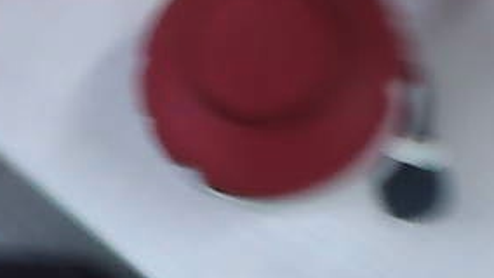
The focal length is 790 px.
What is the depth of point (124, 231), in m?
0.247
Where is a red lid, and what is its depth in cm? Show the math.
Location: (277, 51)
Edge pixels: (154, 120), (388, 21)
Size in pixels = sqrt((388 - 154)^2 + (120 - 21)^2) = 254 px
Actual size ≈ 6.1 cm
Distance = focal length * actual size / size in pixels = 790 * 6.1 / 254 = 19.0 cm
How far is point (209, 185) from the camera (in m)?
0.189
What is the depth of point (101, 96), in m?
0.257
